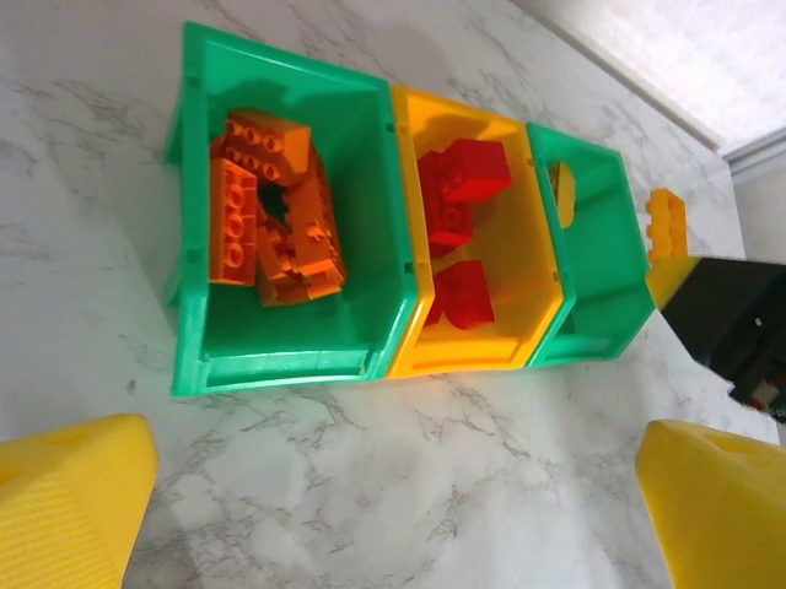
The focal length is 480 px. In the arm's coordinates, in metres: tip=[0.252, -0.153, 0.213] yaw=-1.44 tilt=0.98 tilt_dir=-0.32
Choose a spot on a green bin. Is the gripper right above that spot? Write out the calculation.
Green bin: at (216, 334)
Where the gripper would land: (190, 448)
Error right in the image: about 0.005 m
Error up in the image: about 0.063 m
Image right, in the arm's axes = (cos(yaw), sin(yaw)) = (cos(-1.44), sin(-1.44)) = (0.130, -0.991)
Image up, in the arm's axes = (-sin(yaw), cos(yaw)) = (0.991, 0.130)
Move = error right * image right + error up * image up = 0.005 * (0.130, -0.991) + 0.063 * (0.991, 0.130) = (0.063, 0.003) m
Target = tip + move = (0.252, -0.153) + (0.063, 0.003) = (0.315, -0.150) m
Length of the move = sqrt(0.063^2 + 0.003^2) = 0.063 m
Lined up (within 0.02 m)? 0.063 >= 0.02, so no
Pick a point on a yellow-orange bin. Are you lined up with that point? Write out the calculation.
Yellow-orange bin: at (511, 242)
Where the gripper would land: (190, 448)
Error right in the image: about 0.194 m
Error up in the image: about 0.149 m
Image right, in the arm's axes = (cos(yaw), sin(yaw)) = (cos(-1.44), sin(-1.44)) = (0.130, -0.991)
Image up, in the arm's axes = (-sin(yaw), cos(yaw)) = (0.991, 0.130)
Move = error right * image right + error up * image up = 0.194 * (0.130, -0.991) + 0.149 * (0.991, 0.130) = (0.173, -0.173) m
Target = tip + move = (0.252, -0.153) + (0.173, -0.173) = (0.425, -0.326) m
Length of the move = sqrt(0.173^2 + (-0.173)^2) = 0.245 m
Lined up (within 0.02 m)? 0.245 >= 0.02, so no
